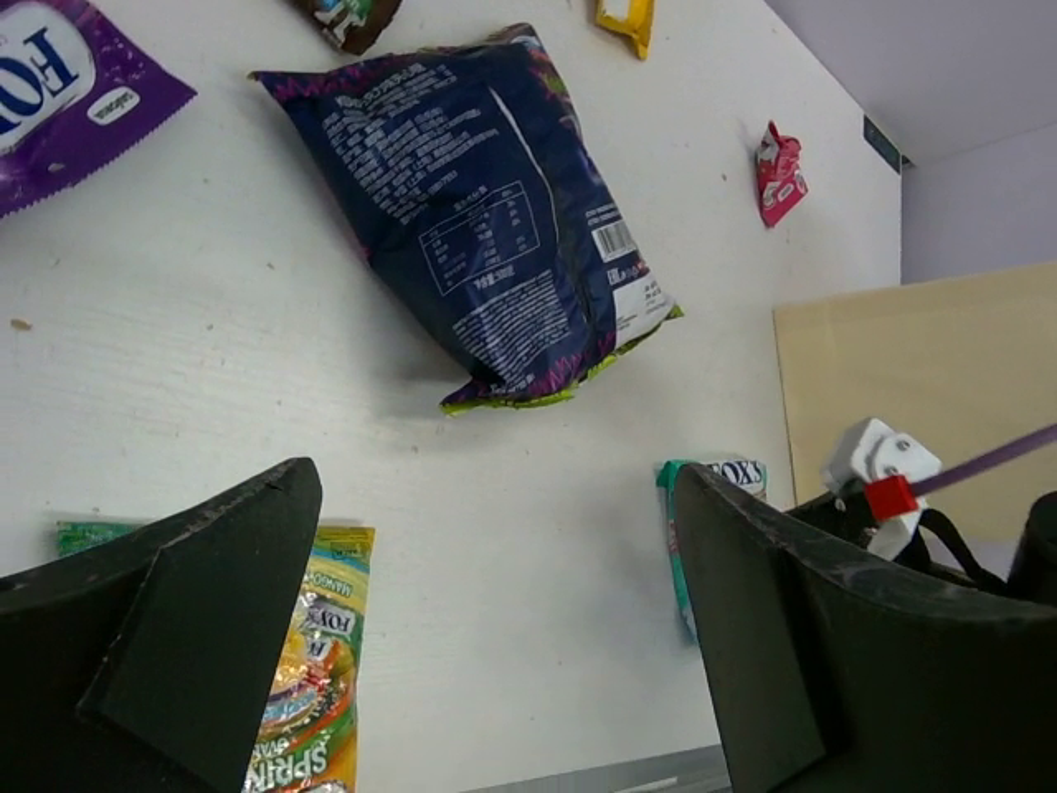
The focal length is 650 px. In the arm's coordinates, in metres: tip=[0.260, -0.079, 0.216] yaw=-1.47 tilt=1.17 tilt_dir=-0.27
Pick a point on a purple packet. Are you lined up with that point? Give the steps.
Purple packet: at (83, 94)
Spot straight below the gripper: (226, 486)
Offset right in the picture ≈ -0.073 m
Offset up in the picture ≈ 0.157 m
Picture right, in the arm's axes = (cos(yaw), sin(yaw)) = (cos(-1.47), sin(-1.47)) = (0.101, -0.995)
Picture up, in the arm's axes = (-sin(yaw), cos(yaw)) = (0.995, 0.101)
Move = offset right * picture right + offset up * picture up = -0.073 * (0.101, -0.995) + 0.157 * (0.995, 0.101) = (0.149, 0.088) m
New position = tip + move = (0.260, -0.079) + (0.149, 0.088) = (0.409, 0.009) m
Distance to move = sqrt(0.149^2 + 0.088^2) = 0.173 m
Lined up (within 0.02 m)? 0.173 >= 0.02, so no
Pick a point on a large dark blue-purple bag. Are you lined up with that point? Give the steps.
Large dark blue-purple bag: at (450, 152)
Spot straight below the gripper: (226, 486)
Offset right in the picture ≈ 0.069 m
Offset up in the picture ≈ 0.159 m
Picture right, in the arm's axes = (cos(yaw), sin(yaw)) = (cos(-1.47), sin(-1.47)) = (0.101, -0.995)
Picture up, in the arm's axes = (-sin(yaw), cos(yaw)) = (0.995, 0.101)
Move = offset right * picture right + offset up * picture up = 0.069 * (0.101, -0.995) + 0.159 * (0.995, 0.101) = (0.165, -0.053) m
New position = tip + move = (0.260, -0.079) + (0.165, -0.053) = (0.425, -0.132) m
Distance to move = sqrt(0.165^2 + (-0.053)^2) = 0.173 m
Lined up (within 0.02 m)? 0.173 >= 0.02, so no
